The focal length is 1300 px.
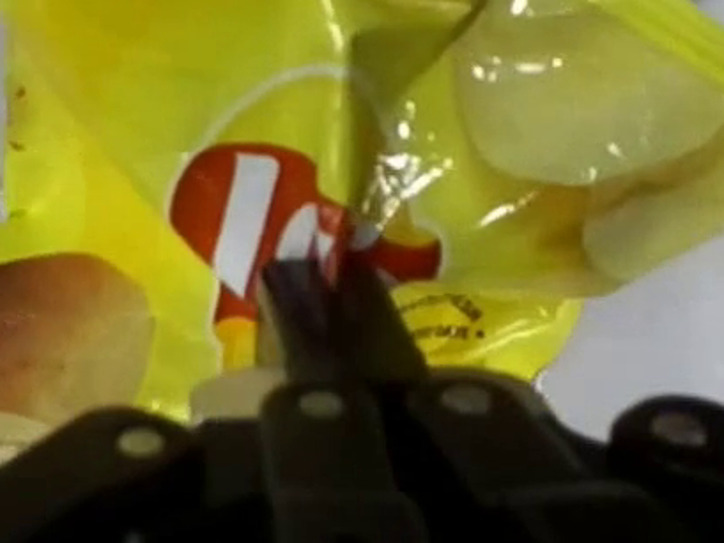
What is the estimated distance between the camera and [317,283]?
16.2 centimetres

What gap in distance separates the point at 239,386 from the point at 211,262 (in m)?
0.022

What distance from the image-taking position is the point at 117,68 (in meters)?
0.165

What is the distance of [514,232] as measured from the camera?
0.176 m

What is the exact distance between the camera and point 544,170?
0.173 m

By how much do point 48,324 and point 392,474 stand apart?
75 millimetres

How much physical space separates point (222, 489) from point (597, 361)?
0.412ft

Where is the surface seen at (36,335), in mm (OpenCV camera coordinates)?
(-45, 9, 177)

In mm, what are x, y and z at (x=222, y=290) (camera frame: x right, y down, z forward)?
(-18, 3, 172)

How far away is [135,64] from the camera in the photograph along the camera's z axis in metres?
0.165

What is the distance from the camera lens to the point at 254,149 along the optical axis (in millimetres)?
166

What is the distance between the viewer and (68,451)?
117 millimetres

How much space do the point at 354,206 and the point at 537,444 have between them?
0.159ft

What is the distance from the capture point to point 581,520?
0.109 meters

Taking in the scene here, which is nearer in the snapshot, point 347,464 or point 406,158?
point 347,464

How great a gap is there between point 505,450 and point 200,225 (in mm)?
58

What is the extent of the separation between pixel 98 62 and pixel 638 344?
0.115m

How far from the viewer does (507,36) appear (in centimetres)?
16.9

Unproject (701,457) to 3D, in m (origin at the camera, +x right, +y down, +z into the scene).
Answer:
(0.030, 0.017, 0.127)

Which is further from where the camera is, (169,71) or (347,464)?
(169,71)
